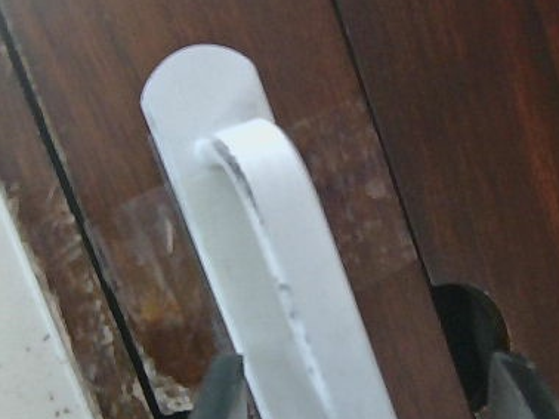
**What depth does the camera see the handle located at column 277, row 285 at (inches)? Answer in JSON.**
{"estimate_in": 5.7}

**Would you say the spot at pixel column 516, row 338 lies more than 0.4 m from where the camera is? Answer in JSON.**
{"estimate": false}

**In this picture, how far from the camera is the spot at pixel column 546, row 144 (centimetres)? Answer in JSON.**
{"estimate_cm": 20.3}

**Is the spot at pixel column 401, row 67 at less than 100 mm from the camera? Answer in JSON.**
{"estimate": false}

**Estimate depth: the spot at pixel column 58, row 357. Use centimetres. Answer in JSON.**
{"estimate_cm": 16.8}

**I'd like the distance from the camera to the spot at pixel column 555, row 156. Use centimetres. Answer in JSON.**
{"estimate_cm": 20.4}

